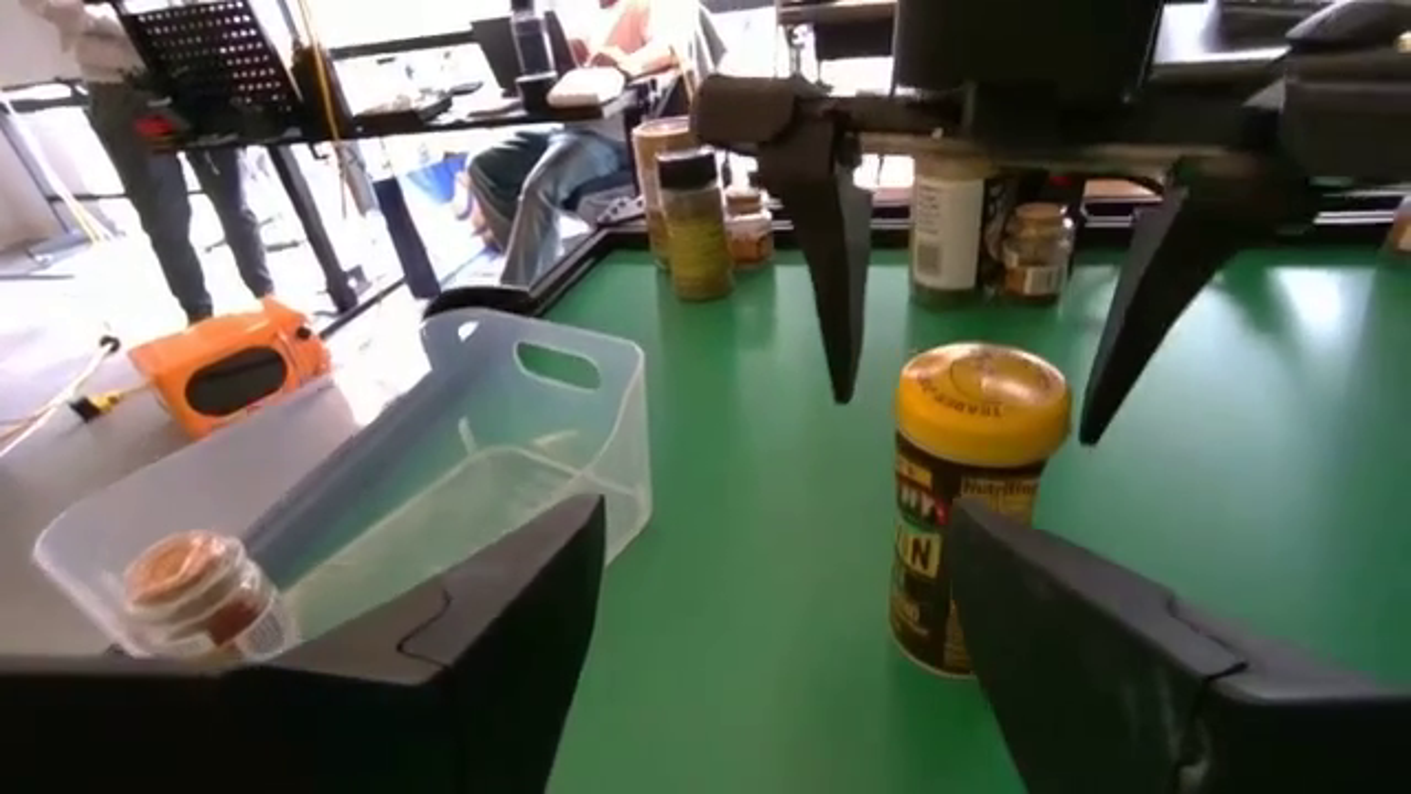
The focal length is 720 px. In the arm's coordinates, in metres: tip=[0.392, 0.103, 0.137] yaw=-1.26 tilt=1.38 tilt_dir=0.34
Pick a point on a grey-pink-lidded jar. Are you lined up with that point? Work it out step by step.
Grey-pink-lidded jar: pixel (177, 578)
Going straight down, the gripper lands: below the image
Offset right in the image: about -0.210 m
Offset up in the image: about 0.095 m
Image right, in the arm's axes = (cos(yaw), sin(yaw)) = (cos(-1.26), sin(-1.26)) = (0.306, -0.952)
Image up, in the arm's axes = (-sin(yaw), cos(yaw)) = (0.952, 0.306)
Move = offset right * image right + offset up * image up = -0.210 * (0.306, -0.952) + 0.095 * (0.952, 0.306) = (0.026, 0.229) m
Target = tip + move = (0.392, 0.103) + (0.026, 0.229) = (0.418, 0.332) m
Length of the move = sqrt(0.026^2 + 0.229^2) = 0.230 m
Lined up (within 0.02 m)? 0.230 >= 0.02, so no
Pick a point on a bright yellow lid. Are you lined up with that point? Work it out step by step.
Bright yellow lid: pixel (982, 406)
Going straight down, the gripper lands: below the image
Offset right in the image: about 0.059 m
Offset up in the image: about 0.083 m
Image right, in the arm's axes = (cos(yaw), sin(yaw)) = (cos(-1.26), sin(-1.26)) = (0.306, -0.952)
Image up, in the arm's axes = (-sin(yaw), cos(yaw)) = (0.952, 0.306)
Move = offset right * image right + offset up * image up = 0.059 * (0.306, -0.952) + 0.083 * (0.952, 0.306) = (0.097, -0.031) m
Target = tip + move = (0.392, 0.103) + (0.097, -0.031) = (0.489, 0.072) m
Length of the move = sqrt(0.097^2 + (-0.031)^2) = 0.102 m
Lined up (within 0.02 m)? 0.102 >= 0.02, so no
